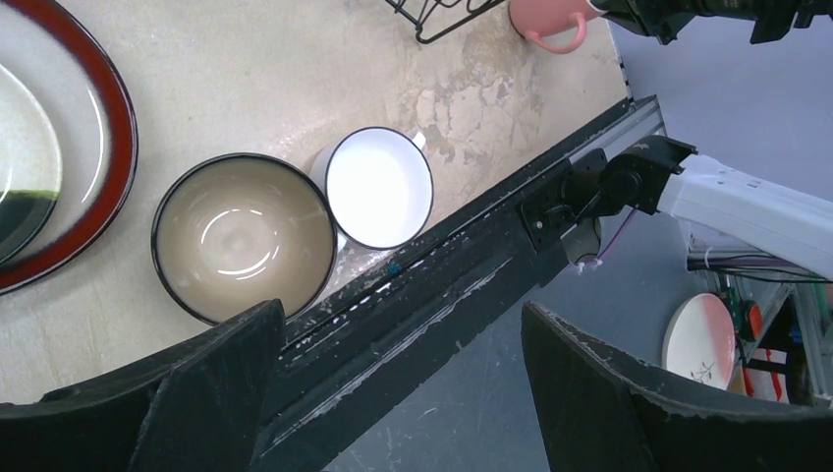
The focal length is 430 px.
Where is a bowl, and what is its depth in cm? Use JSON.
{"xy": [244, 251], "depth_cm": 34.8}
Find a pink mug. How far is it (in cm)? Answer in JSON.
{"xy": [542, 19], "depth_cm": 51.0}
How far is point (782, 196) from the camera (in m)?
0.392
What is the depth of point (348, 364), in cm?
39.7
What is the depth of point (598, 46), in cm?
64.3
